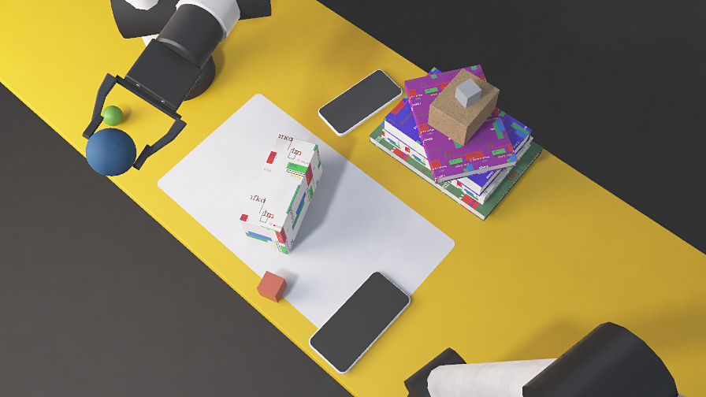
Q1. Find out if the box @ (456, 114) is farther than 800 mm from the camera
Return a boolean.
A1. True

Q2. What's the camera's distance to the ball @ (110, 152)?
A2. Roughly 774 mm.

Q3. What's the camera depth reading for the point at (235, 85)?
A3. It's about 1263 mm away.

